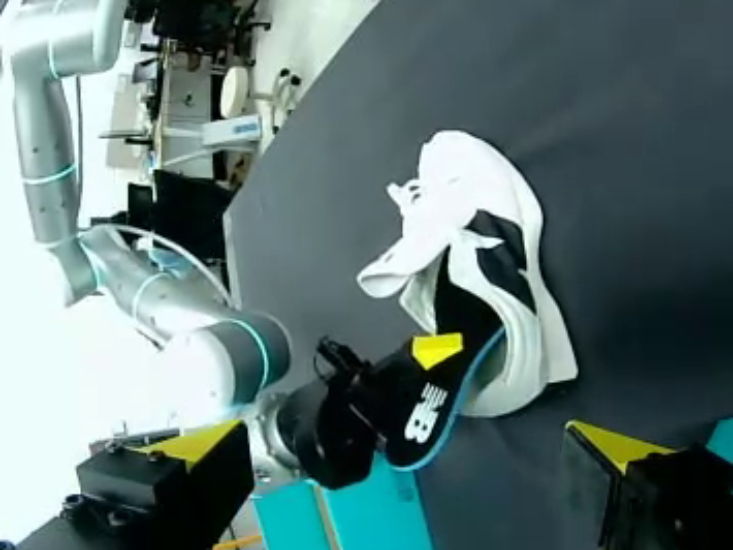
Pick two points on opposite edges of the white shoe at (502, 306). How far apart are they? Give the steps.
True size ≈ 23.7 cm
Endpoints: (405, 187), (562, 379)
Size in pixels = √((562 − 405)² + (379 − 187)²) = 248 px
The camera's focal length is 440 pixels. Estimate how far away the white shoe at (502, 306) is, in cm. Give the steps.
Distance = focal length × true size ÷ size in pixels = 440 × 23.7 ÷ 248 = 42.0 cm
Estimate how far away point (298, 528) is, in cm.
75.9
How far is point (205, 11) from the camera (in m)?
2.674
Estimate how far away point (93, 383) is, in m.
2.359
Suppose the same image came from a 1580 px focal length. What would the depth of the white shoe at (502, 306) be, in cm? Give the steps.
Distance = focal length × true size ÷ size in pixels = 1580 × 23.7 ÷ 248 = 151.0 cm
